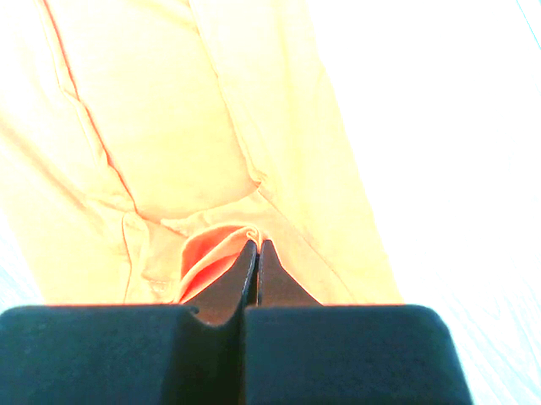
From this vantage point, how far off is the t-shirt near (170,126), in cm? Around 23.8 centimeters.
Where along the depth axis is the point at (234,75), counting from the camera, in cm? Around 23.3 centimeters.
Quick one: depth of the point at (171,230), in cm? Around 23.9 centimeters.
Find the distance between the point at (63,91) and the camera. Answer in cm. Around 22.9 centimeters.
